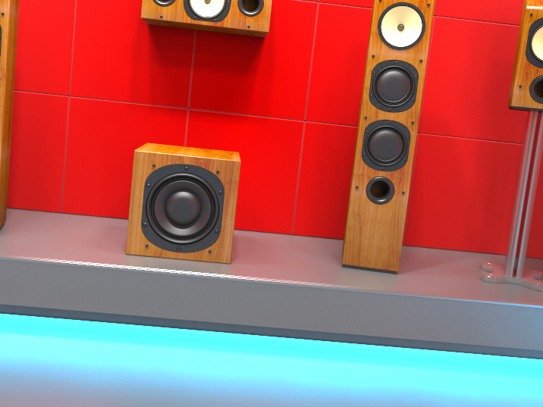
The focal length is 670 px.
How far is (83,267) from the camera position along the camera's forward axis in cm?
211

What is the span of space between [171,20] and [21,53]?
2.25 ft

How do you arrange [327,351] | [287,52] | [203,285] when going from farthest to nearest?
[287,52]
[327,351]
[203,285]

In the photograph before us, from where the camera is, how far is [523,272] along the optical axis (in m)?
2.61

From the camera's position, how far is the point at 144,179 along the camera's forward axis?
2257mm

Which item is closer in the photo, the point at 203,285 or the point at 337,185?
the point at 203,285

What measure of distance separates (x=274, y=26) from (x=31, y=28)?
3.30ft

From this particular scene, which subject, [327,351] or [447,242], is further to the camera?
[447,242]

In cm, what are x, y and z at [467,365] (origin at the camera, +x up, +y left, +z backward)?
(-55, -67, -232)

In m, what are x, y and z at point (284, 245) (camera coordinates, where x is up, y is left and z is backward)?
(-0.17, -0.05, -2.73)

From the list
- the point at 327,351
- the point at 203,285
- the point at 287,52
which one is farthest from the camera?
the point at 287,52

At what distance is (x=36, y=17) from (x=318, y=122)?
4.12 feet

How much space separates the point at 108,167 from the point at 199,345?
99 centimetres

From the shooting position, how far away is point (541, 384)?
2229 mm

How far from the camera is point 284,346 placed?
2306 mm

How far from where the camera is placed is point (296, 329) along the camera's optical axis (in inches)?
86.2

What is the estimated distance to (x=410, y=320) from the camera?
2209 millimetres

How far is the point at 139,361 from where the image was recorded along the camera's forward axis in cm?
204

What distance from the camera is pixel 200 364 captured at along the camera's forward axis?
2.08 metres

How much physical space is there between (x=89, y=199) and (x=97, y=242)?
502 mm

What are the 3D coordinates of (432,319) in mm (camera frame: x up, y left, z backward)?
(-378, -525, -2214)

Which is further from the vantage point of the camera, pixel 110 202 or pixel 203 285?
pixel 110 202

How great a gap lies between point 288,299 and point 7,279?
0.89m
